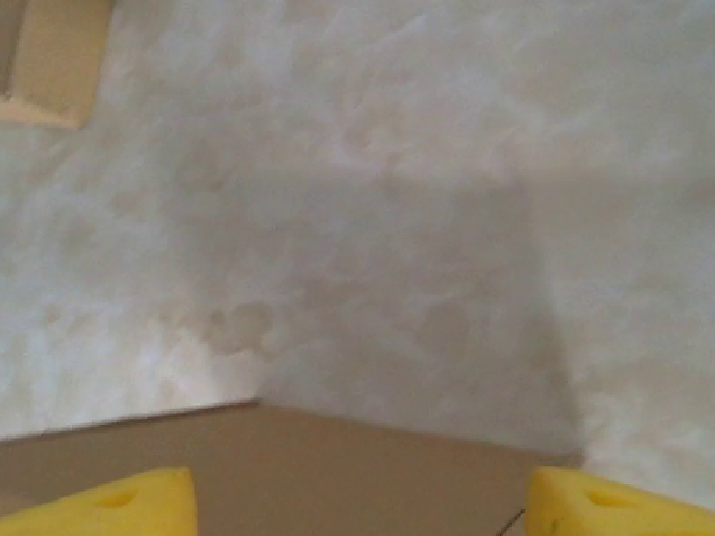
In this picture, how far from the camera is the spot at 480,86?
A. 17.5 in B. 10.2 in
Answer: B
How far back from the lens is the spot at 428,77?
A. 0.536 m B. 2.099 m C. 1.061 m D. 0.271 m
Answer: D
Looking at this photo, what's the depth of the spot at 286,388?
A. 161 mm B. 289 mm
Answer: B
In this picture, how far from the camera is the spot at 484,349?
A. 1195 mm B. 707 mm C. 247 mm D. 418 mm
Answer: C
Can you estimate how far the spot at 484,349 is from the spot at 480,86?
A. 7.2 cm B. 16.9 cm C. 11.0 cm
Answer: C
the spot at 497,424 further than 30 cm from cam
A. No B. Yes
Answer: A
